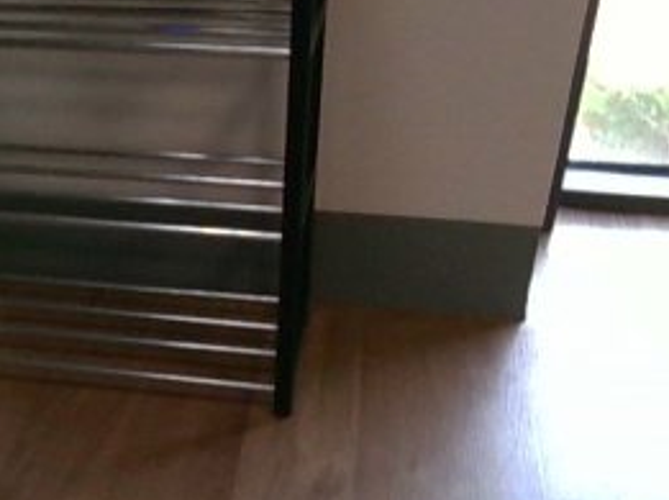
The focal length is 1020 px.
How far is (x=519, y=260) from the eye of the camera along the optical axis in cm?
119.5

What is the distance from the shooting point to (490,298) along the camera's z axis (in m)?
1.213

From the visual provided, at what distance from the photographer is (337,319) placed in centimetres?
120.2

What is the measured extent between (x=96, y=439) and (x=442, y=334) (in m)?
0.425

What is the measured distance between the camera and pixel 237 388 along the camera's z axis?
1.044 m

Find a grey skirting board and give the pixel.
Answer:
[429,257]

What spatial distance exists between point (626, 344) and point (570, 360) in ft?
0.255

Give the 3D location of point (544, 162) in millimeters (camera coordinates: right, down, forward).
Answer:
(217, -88, 1150)

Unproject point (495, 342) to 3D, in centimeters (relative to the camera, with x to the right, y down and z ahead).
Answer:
(17.7, 10.5, 118.0)

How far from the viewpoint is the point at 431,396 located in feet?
3.504

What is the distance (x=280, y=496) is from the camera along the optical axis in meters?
0.900

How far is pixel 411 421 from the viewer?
40.19 inches

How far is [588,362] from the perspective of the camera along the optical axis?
1152 mm
